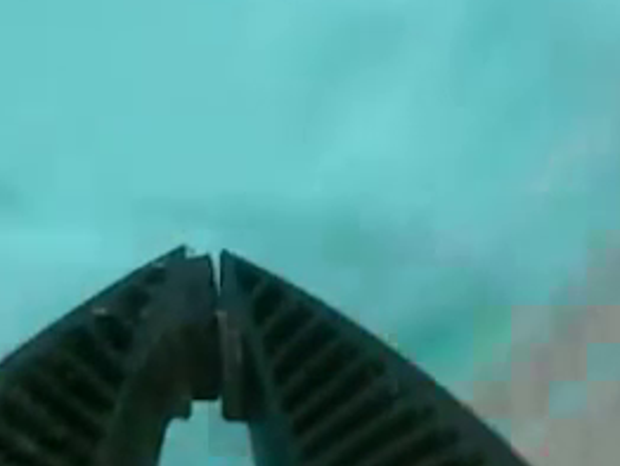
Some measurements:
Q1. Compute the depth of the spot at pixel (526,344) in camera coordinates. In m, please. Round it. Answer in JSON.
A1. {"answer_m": 0.20}

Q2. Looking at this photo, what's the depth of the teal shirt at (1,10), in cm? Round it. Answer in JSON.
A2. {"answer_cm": 17}

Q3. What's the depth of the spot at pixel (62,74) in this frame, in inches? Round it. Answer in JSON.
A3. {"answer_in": 7}

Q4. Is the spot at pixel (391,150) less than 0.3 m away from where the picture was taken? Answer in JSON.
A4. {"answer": true}

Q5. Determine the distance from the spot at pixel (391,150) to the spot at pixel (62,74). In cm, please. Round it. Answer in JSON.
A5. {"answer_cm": 6}

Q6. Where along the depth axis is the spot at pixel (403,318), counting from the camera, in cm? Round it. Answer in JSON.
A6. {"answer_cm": 20}

